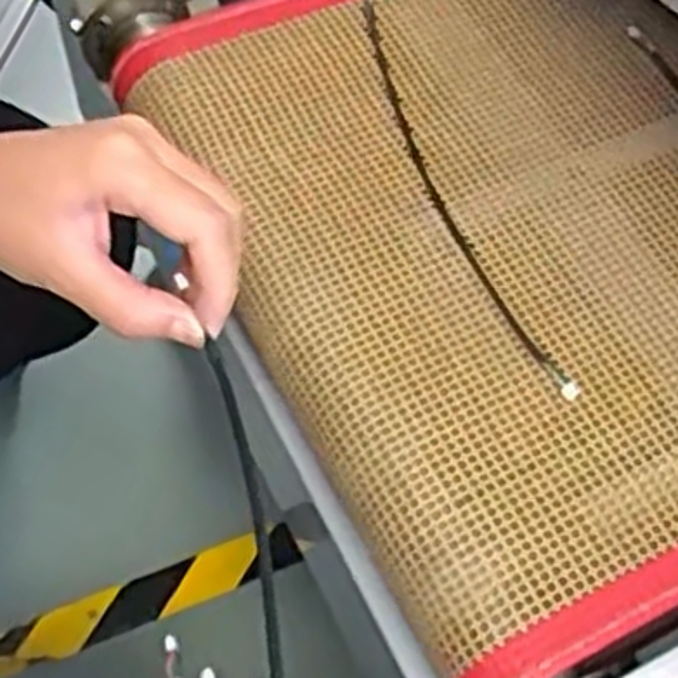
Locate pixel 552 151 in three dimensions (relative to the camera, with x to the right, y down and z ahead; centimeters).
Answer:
(11.1, -9.7, 58.2)

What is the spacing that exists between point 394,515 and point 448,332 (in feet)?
0.301

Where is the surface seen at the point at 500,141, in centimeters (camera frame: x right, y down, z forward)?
(8.4, -10.3, 58.7)

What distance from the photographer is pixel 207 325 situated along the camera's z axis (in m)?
0.382

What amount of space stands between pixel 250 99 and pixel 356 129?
0.060 m

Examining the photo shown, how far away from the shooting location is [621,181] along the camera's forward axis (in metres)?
0.571

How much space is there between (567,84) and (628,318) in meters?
0.150

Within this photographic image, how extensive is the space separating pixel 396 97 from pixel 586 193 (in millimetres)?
114

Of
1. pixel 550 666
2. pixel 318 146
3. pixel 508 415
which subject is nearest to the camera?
pixel 550 666

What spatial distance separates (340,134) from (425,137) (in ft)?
0.145

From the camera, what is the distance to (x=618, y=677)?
17.08 inches

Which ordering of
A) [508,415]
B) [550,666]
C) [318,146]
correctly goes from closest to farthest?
1. [550,666]
2. [508,415]
3. [318,146]

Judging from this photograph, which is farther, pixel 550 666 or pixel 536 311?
pixel 536 311

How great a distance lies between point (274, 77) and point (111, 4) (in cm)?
10.5

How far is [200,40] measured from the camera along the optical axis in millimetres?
622

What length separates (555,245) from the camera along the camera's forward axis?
55.2cm

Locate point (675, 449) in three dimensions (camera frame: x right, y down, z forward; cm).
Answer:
(14.9, 4.9, 49.8)

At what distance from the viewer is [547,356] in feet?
1.697

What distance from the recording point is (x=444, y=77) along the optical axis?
61.0 centimetres

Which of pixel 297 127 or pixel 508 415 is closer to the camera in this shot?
pixel 508 415

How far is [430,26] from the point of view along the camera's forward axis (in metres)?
0.626

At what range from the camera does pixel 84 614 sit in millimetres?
1043
